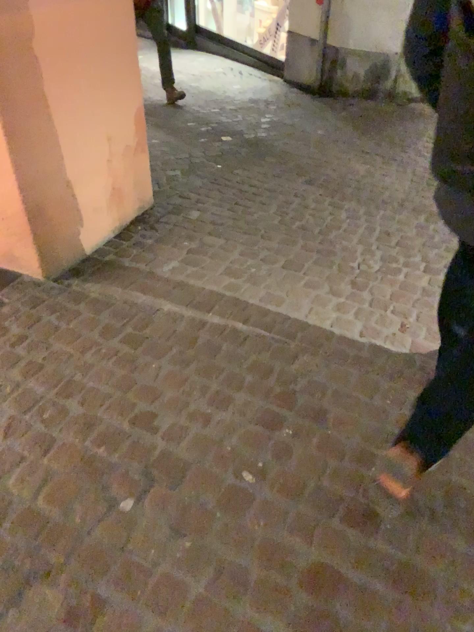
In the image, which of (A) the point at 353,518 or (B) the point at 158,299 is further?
(B) the point at 158,299

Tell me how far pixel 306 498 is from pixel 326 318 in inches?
35.3

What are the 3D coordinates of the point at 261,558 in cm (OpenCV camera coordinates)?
(7, 63, 133)

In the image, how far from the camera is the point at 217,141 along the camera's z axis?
13.3 feet

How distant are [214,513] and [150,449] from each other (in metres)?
0.29

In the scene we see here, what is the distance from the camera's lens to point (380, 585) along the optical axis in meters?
1.29

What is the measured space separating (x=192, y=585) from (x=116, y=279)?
4.66 feet

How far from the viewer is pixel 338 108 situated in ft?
16.1

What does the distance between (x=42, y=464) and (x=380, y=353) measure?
4.19ft

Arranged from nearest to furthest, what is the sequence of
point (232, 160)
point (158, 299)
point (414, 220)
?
point (158, 299)
point (414, 220)
point (232, 160)

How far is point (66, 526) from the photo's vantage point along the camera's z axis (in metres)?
1.38

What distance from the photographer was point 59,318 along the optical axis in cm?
208

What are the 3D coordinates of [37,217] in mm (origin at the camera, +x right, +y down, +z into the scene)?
(-819, -379, 2145)

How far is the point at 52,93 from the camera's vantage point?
203 centimetres

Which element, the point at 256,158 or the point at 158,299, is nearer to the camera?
the point at 158,299

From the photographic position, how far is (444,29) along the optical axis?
0.97 meters

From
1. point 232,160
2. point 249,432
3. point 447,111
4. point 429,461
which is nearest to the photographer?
point 447,111

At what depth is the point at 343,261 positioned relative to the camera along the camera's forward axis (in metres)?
2.61

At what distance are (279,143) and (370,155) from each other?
0.70 metres

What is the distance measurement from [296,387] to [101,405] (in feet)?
2.20

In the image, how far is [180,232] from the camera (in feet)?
9.08

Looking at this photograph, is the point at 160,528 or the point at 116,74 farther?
the point at 116,74

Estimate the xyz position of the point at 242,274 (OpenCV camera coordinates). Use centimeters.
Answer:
(3, -17, 245)
